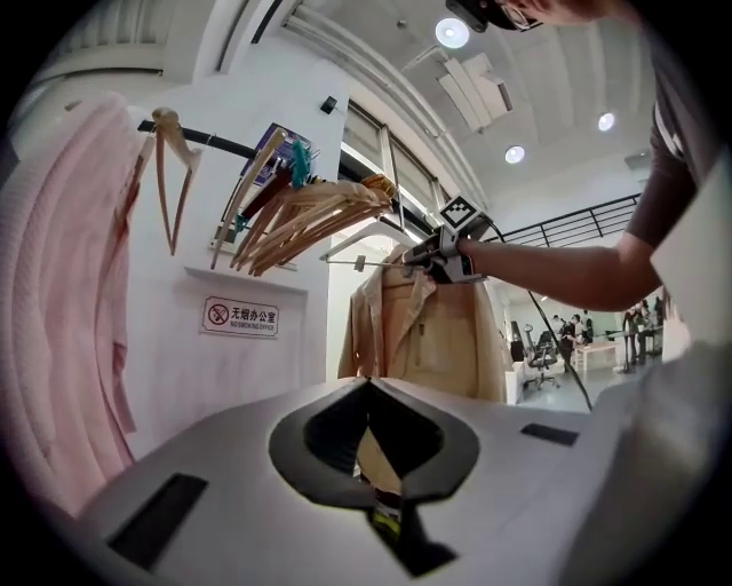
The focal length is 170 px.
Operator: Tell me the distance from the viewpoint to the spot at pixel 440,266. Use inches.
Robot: I'd estimate 13.4 inches.
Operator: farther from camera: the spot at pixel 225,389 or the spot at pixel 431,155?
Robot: The spot at pixel 431,155, it's more distant.
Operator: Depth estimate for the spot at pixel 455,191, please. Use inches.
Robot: It's about 139.5 inches away.
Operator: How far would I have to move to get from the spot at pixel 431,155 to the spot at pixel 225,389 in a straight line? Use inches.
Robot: About 167.9 inches.
